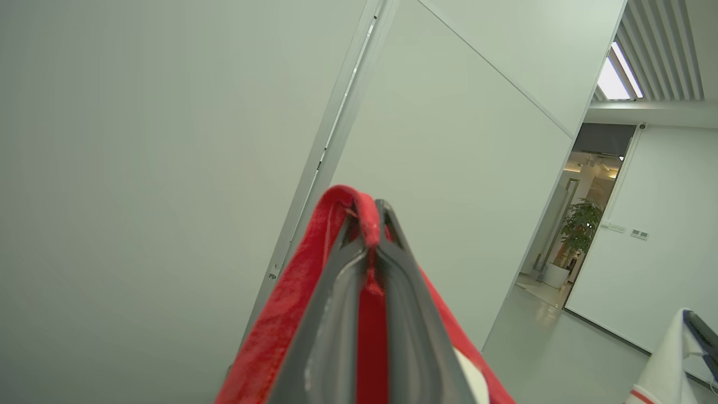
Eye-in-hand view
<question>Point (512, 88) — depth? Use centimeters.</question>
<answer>92.4 cm</answer>
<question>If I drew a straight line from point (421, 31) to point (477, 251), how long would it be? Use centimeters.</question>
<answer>78.6 cm</answer>
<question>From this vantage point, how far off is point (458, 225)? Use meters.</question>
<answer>0.966 m</answer>
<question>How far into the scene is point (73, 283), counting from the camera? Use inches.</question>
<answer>18.8 in</answer>
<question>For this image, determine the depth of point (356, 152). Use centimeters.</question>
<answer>70.8 cm</answer>
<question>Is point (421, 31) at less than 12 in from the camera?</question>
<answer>no</answer>
